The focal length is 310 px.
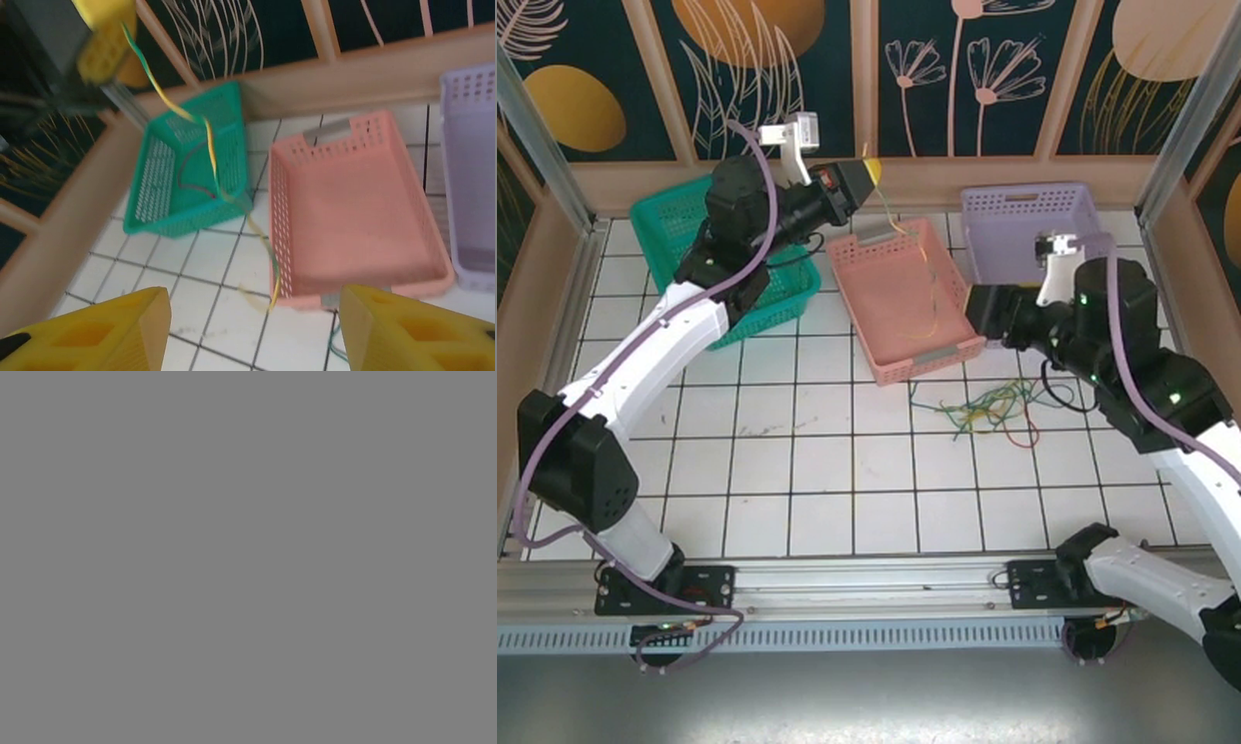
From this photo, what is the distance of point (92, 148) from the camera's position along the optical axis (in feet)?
2.734

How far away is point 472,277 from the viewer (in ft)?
1.019

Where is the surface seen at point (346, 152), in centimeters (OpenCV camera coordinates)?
(18.1, -6.6, 55.5)

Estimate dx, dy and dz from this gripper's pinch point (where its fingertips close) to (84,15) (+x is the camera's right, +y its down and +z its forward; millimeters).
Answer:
(-97, -135, 83)

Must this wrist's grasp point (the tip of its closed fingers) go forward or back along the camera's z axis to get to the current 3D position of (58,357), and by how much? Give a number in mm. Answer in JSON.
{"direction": "back", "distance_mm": 35}

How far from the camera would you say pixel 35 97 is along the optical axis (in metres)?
0.191

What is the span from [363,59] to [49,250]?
0.823 metres

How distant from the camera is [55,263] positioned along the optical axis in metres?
0.749

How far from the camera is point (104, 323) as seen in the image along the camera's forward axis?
0.070 metres

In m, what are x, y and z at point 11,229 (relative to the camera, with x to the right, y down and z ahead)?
(-0.531, 0.093, 0.682)

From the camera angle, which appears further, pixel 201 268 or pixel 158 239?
pixel 158 239

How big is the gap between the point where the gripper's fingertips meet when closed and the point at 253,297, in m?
0.424

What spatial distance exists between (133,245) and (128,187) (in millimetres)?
212

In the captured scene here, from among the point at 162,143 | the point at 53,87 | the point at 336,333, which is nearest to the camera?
the point at 53,87

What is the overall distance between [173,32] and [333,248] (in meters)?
0.556

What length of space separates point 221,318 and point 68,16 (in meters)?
0.450

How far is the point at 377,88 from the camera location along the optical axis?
609 millimetres

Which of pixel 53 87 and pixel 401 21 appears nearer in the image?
pixel 53 87

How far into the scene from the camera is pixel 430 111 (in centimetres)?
54.8

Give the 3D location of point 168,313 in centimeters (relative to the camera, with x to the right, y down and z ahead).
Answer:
(-2.4, 3.8, 9.3)

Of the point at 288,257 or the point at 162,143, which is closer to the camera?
the point at 288,257

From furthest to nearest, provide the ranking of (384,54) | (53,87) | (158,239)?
(158,239) > (384,54) > (53,87)

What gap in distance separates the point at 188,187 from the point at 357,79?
1.416ft

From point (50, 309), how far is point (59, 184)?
29.8 cm

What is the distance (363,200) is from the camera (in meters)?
0.501

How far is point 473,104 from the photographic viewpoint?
0.494 meters

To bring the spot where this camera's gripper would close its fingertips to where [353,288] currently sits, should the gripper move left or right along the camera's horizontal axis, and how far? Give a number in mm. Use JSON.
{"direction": "right", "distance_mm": 27}
